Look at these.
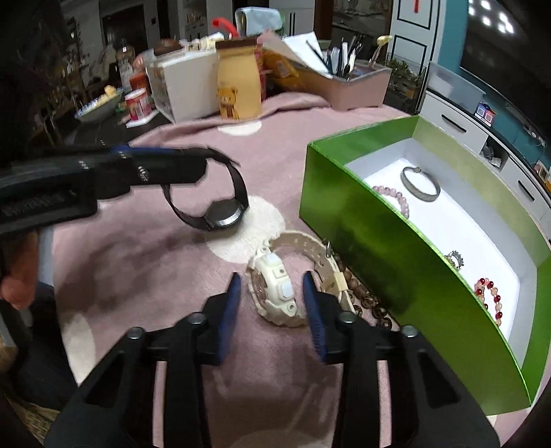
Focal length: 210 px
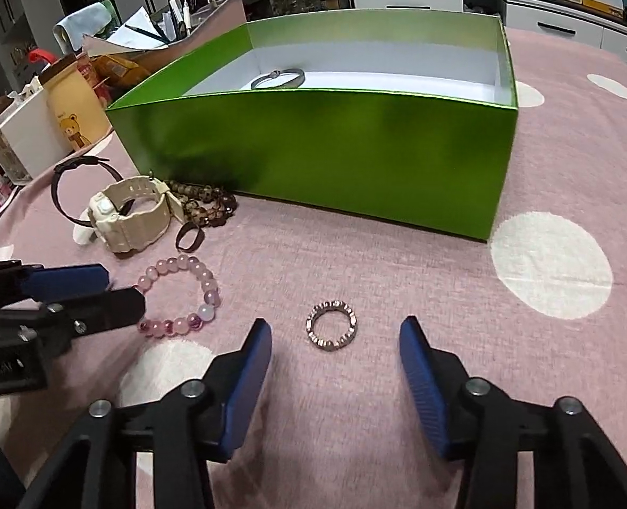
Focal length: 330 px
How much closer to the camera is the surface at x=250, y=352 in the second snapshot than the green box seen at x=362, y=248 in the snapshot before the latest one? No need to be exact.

3 cm

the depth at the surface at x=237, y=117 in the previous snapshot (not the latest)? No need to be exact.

30 cm

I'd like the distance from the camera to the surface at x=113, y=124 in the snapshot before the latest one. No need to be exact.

37 cm

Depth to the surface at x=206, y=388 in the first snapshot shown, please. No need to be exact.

10 cm

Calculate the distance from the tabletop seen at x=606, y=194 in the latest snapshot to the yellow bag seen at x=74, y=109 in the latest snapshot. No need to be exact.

57 cm

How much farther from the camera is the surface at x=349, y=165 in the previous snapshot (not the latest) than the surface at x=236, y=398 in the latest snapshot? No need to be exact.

10 cm

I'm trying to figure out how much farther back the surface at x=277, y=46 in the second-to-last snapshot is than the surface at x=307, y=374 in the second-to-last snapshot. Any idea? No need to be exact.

17 cm

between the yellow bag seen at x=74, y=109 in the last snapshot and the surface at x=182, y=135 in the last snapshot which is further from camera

the yellow bag seen at x=74, y=109 in the last snapshot

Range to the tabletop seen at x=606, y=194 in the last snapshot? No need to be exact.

15 cm

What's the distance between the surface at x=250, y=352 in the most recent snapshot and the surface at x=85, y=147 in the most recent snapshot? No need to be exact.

43 cm

